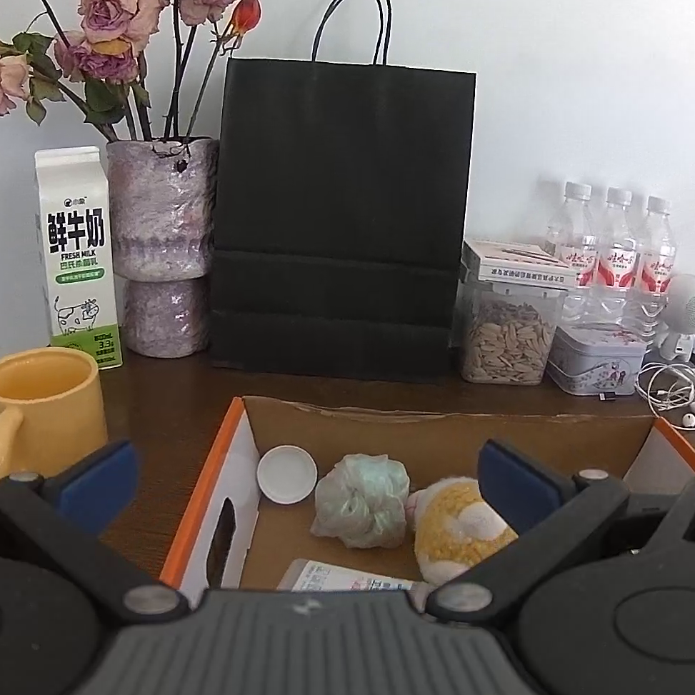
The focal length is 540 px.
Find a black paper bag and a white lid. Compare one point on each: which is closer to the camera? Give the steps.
Black paper bag: at (341, 172), depth: about 51.5 cm
White lid: at (286, 472), depth: about 35.7 cm
Comparison: 35.7 < 51.5
Closer: white lid
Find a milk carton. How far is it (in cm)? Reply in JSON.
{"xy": [71, 178], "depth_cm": 47.9}
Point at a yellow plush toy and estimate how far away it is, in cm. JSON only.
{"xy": [453, 521], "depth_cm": 24.0}
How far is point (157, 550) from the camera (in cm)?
30.8
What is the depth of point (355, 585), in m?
0.237
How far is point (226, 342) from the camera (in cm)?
57.1
